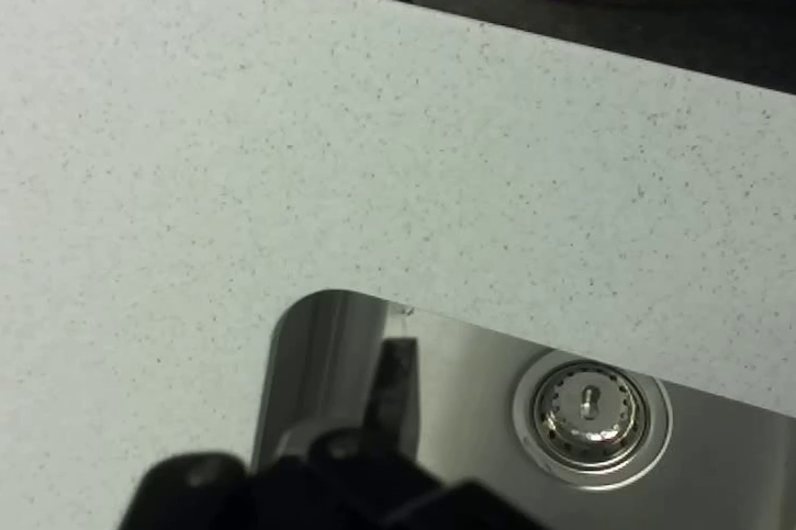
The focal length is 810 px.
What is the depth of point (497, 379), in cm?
61.0
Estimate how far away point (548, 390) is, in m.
0.619
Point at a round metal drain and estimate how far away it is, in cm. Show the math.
Location: (591, 414)
Edge pixels: (514, 402), (665, 446)
Size in pixels = sqrt((665 - 514)**2 + (446 - 402)**2) = 157 px
True size ~ 11.6 cm
Depth = focal length * true size / size in pixels = 810 * 11.6 / 157 = 59.8 cm
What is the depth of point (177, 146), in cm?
43.7
